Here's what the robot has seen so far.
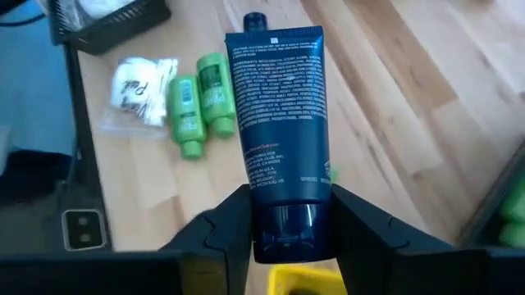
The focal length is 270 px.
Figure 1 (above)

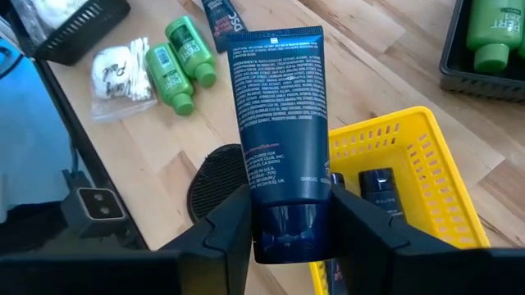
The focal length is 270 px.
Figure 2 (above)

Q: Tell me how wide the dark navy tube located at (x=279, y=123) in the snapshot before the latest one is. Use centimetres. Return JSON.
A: {"value_cm": 3.1}
